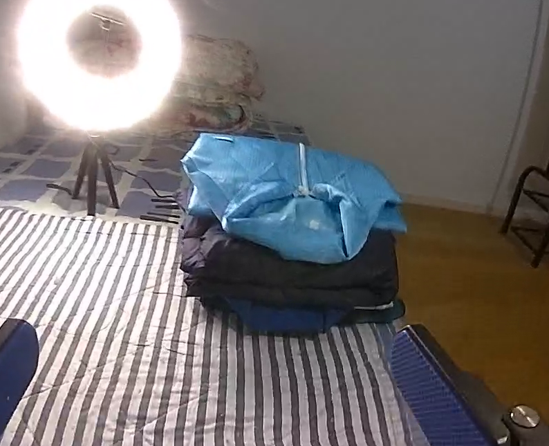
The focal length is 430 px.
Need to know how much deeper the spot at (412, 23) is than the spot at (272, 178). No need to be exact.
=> 108 centimetres
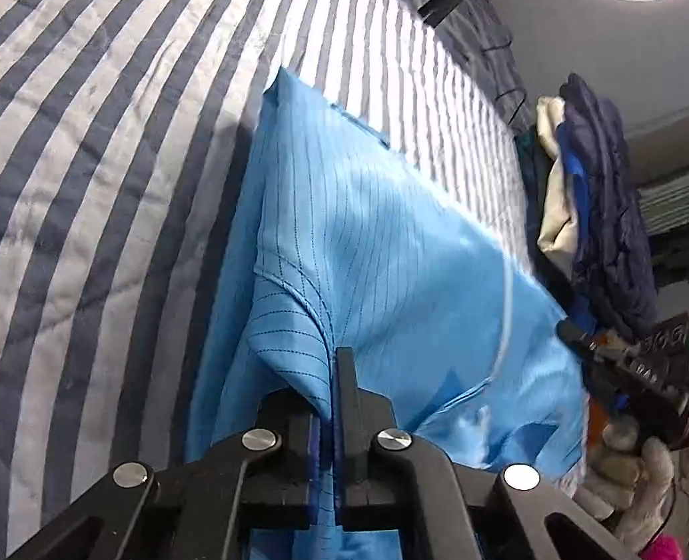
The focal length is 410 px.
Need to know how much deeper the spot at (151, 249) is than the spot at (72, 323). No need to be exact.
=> 3 centimetres
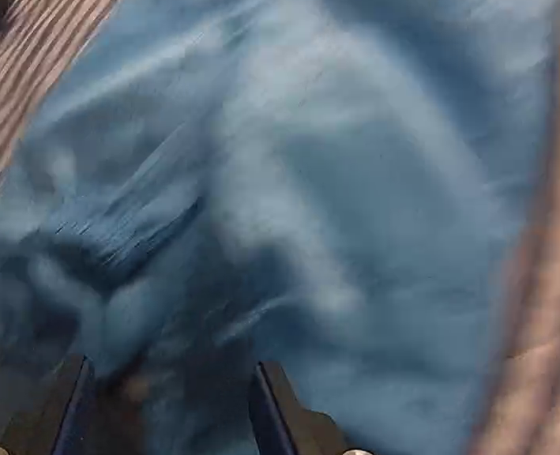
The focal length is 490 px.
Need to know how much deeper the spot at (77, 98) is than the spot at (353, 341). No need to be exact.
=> 12 centimetres
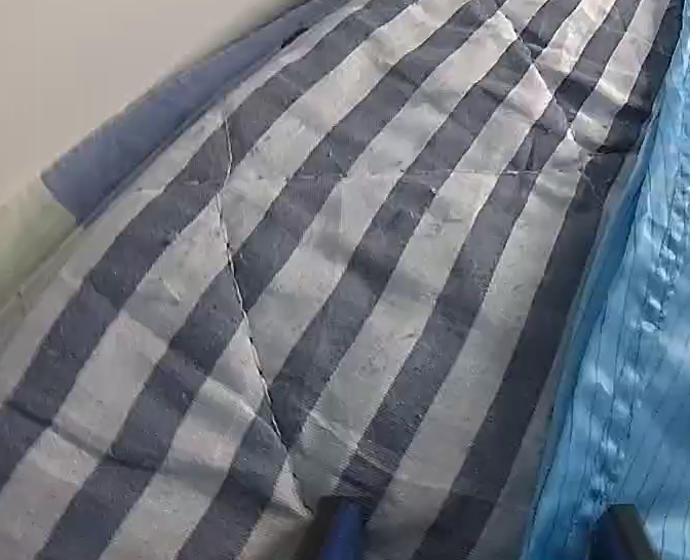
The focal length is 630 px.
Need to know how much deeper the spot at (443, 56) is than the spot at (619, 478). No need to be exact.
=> 7 centimetres
